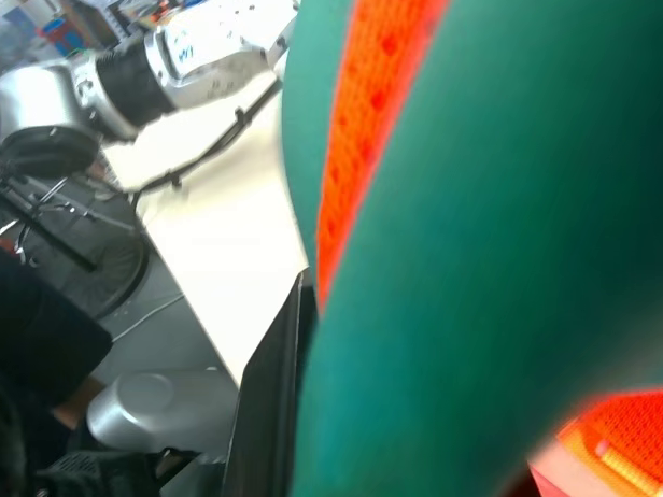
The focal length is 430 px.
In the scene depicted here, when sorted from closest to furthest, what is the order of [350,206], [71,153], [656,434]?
[350,206]
[656,434]
[71,153]

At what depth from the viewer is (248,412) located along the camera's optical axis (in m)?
0.07

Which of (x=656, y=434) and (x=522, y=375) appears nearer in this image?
(x=522, y=375)

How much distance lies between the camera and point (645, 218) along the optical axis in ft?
0.17

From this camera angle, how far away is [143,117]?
32.2 centimetres

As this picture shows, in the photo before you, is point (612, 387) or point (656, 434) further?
point (656, 434)

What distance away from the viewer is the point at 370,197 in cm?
6.6

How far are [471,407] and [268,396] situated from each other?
31 millimetres

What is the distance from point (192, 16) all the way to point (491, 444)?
1.067 feet

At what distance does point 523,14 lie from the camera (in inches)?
2.01

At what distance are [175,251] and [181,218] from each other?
0.04 meters

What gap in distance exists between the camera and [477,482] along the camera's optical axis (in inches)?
2.47

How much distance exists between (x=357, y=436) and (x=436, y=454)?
0.039 ft

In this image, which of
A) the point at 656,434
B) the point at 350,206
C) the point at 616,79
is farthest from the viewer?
the point at 656,434

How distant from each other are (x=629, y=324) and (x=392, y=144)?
0.135 feet

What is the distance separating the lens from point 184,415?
0.41 meters

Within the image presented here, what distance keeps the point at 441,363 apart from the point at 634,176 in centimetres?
3.4

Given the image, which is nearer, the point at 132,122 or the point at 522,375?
the point at 522,375

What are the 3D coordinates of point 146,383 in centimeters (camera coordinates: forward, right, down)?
(42.4, -18.7, 13.7)

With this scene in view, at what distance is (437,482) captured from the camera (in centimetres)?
6.3

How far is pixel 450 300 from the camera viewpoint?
6.1 cm

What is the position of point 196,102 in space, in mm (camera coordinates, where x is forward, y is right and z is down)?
(318, -103, -111)

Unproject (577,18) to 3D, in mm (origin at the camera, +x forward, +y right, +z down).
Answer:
(48, 28, -26)
